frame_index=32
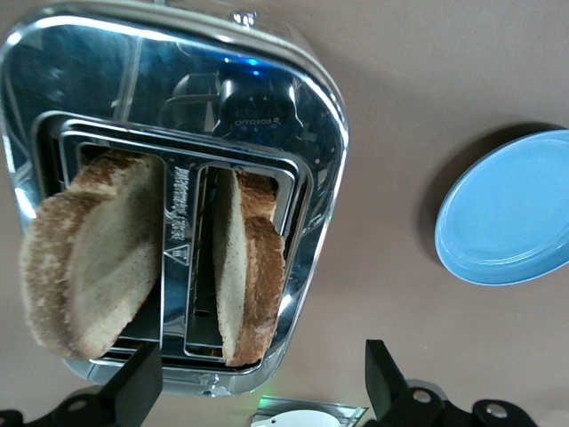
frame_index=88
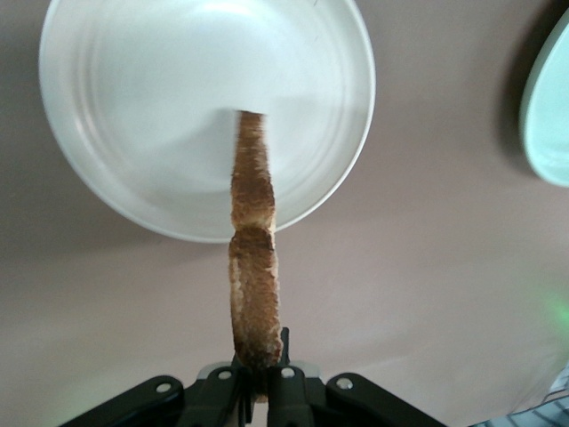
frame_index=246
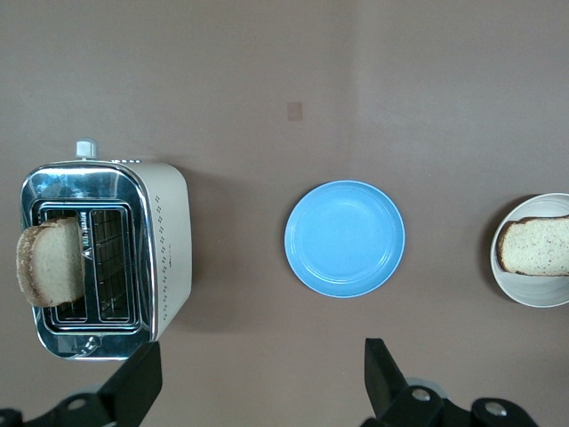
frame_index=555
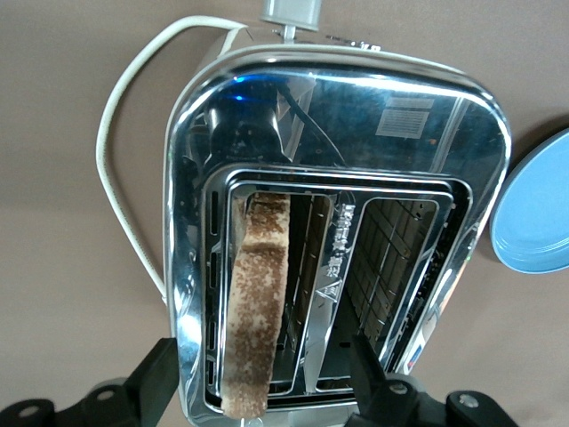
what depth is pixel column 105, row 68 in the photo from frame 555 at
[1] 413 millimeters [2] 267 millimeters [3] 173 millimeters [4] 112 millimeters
[2] 267 millimeters
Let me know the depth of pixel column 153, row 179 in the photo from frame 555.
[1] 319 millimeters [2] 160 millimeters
[1] 319 millimeters
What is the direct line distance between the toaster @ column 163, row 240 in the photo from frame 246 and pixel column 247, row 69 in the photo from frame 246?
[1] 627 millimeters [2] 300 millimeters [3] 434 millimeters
[2] 300 millimeters
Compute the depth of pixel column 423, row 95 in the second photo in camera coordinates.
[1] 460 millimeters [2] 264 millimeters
[2] 264 millimeters
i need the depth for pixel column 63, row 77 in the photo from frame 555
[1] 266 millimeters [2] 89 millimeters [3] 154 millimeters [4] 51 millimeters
[1] 266 millimeters
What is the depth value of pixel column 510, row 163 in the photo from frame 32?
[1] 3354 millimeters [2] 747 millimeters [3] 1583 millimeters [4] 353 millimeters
[4] 353 millimeters
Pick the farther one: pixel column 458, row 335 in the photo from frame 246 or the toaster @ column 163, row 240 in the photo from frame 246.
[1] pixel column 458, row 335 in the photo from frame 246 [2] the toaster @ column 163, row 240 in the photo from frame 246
[1] pixel column 458, row 335 in the photo from frame 246
